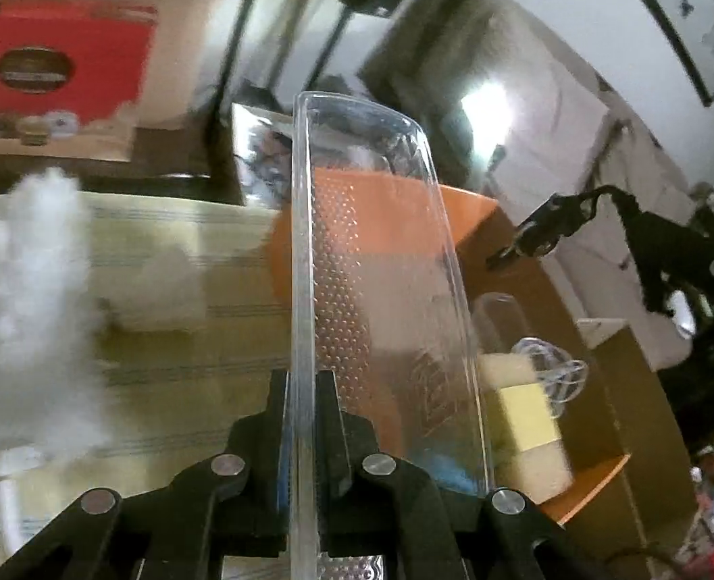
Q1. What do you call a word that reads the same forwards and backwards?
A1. A palindrome

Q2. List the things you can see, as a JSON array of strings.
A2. ["clear plastic container", "black gripper", "white fluffy item", "striped yellowish cloth", "orange container", "red box", "cardboard box", "yellow and tan block", "coiled white cable", "black mechanical arm"]

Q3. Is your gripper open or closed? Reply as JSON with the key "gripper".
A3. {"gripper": "closed"}

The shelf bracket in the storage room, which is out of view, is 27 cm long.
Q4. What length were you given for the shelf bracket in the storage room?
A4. 27 cm

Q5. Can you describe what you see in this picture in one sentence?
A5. A black gripper is holding a clear plastic container over a table covered with a striped cloth, with a white fluffy item on the left and an orange container and cardboard boxes around it.

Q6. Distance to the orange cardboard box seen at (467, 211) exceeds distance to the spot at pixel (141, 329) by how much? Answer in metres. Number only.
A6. 0.174

